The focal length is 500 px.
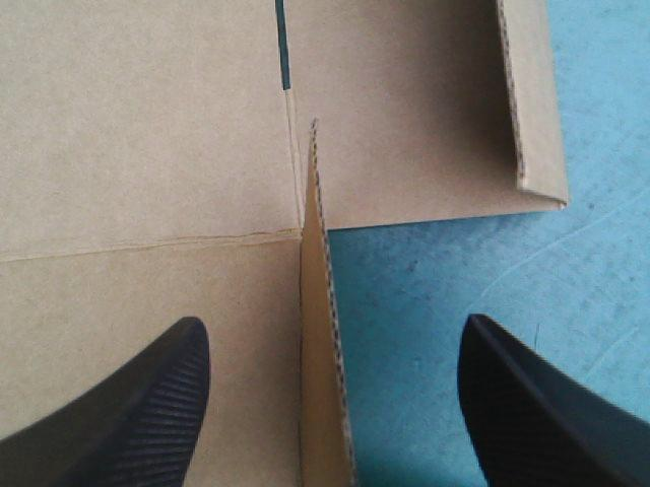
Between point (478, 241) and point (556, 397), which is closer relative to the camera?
point (556, 397)

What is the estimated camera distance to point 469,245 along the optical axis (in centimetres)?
20.4

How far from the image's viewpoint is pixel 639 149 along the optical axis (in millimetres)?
201

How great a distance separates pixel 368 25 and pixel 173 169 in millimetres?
103

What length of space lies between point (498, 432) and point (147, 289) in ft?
0.52

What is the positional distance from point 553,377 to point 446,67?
0.496 ft

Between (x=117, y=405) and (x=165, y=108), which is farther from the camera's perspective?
(x=165, y=108)

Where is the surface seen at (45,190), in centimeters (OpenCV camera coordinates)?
(-12.2, -1.3, 22.1)

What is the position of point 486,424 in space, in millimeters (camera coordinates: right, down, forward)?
(33, 42, 104)

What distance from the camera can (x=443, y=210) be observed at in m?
0.20

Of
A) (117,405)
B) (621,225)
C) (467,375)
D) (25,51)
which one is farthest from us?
(25,51)

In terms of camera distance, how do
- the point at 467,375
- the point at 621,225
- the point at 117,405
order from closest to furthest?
the point at 117,405 → the point at 467,375 → the point at 621,225

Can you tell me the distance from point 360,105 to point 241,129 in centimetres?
5.2

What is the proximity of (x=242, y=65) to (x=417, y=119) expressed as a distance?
7.9 centimetres

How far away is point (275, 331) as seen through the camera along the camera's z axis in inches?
8.09

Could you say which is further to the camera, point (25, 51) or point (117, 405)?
point (25, 51)

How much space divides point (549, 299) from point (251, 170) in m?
0.13

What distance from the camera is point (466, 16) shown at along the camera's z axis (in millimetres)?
210

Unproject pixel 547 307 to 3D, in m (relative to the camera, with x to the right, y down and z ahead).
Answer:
(0.088, 0.035, 0.199)

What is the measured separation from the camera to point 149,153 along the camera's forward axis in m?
0.22

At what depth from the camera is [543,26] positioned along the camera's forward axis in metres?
0.20

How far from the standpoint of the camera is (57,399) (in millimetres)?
211

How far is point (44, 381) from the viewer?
0.691 ft
